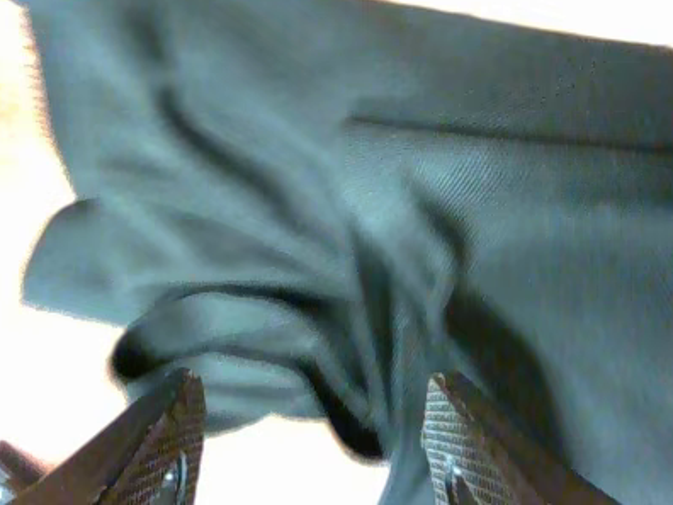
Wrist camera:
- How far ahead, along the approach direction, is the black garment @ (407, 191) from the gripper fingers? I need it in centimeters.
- 6.4 cm
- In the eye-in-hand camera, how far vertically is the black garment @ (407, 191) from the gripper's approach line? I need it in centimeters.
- up 1.1 cm
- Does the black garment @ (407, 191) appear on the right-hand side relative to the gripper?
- yes
